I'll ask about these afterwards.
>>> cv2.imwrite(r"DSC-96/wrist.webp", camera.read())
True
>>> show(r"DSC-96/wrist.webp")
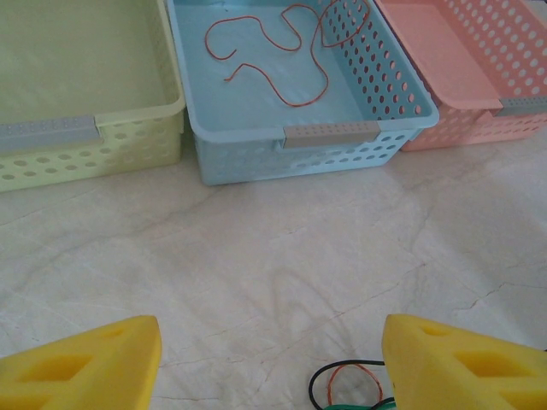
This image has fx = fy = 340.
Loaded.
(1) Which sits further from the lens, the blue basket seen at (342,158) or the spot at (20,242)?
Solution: the blue basket seen at (342,158)
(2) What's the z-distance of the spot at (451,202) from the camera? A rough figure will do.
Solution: 35 centimeters
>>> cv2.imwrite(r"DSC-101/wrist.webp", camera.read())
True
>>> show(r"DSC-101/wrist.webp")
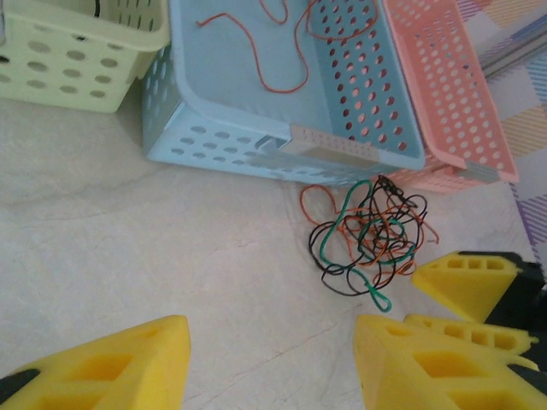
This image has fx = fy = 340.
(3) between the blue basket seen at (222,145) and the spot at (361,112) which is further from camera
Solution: the spot at (361,112)
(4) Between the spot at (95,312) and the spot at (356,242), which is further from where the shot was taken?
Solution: the spot at (356,242)
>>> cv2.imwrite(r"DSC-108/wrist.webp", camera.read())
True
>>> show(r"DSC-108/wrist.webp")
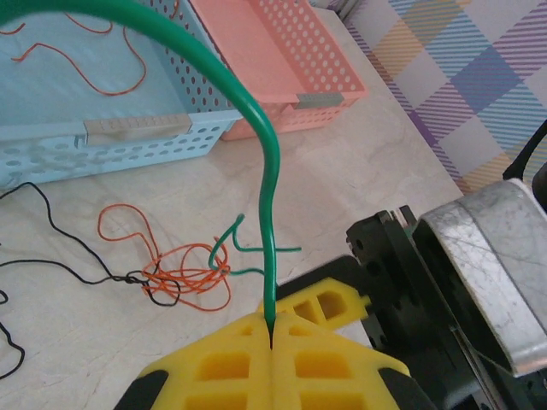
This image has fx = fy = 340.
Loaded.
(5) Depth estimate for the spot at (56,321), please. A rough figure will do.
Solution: 23 centimeters
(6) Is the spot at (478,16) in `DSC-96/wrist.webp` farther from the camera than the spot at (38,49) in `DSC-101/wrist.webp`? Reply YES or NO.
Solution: YES
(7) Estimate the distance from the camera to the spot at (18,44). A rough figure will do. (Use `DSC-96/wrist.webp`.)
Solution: 34 centimeters
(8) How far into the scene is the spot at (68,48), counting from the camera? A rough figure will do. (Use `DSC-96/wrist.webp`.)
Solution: 35 centimeters
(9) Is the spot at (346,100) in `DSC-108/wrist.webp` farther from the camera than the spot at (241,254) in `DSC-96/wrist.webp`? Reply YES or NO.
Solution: YES
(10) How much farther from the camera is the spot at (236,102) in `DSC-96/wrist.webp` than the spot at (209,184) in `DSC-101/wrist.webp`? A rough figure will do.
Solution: 11 centimeters
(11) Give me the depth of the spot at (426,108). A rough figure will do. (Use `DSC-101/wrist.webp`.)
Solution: 49 centimeters
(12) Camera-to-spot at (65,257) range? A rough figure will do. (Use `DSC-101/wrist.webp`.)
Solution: 18 centimeters
